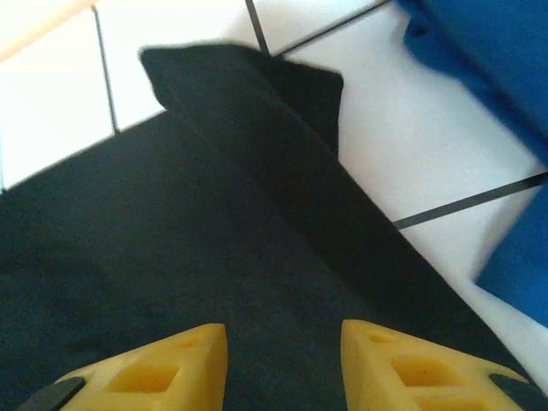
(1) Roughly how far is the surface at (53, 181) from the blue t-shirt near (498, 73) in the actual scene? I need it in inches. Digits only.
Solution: 9.4
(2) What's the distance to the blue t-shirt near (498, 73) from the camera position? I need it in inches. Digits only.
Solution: 4.8
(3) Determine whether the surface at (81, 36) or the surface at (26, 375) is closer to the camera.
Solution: surface at (26, 375)
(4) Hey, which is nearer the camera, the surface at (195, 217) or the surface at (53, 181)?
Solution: surface at (195, 217)
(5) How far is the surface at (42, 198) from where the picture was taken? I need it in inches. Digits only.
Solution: 8.6
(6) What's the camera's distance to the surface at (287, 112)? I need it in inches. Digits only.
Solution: 6.3
